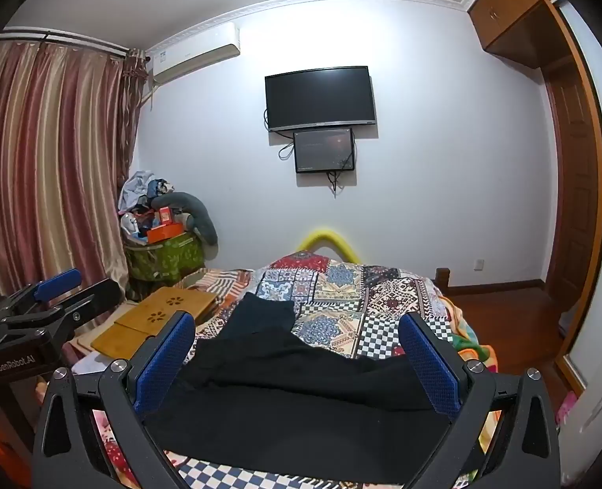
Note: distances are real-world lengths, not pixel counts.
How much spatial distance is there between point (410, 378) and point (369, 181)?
1382 mm

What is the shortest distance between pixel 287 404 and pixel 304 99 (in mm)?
1620

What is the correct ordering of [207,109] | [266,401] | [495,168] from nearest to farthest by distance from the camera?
[266,401], [495,168], [207,109]

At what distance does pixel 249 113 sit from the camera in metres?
1.561

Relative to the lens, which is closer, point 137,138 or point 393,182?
point 393,182

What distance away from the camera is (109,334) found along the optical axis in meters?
0.646

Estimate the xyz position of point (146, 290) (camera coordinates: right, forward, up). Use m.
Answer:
(-1.254, 1.680, -0.376)

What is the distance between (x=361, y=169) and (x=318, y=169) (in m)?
0.287

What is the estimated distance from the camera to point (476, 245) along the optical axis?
4.952 ft

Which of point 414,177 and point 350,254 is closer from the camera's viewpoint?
point 414,177

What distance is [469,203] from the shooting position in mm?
1436

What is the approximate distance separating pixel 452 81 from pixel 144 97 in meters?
2.603

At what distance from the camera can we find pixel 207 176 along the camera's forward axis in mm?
1748

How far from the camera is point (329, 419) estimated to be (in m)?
0.301

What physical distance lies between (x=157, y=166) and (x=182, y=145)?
31.9cm

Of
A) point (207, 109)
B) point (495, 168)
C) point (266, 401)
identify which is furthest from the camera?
point (207, 109)

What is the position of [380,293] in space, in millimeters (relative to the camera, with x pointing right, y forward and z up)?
(257, 753, -160)

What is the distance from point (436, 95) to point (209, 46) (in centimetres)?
170.5

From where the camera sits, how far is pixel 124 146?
157.8 cm

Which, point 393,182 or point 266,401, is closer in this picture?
point 266,401

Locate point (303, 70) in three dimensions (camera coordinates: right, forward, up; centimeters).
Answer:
(2.4, 134.3, 117.2)

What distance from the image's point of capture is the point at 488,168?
1.326 meters

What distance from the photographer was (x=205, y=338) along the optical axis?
0.631 metres
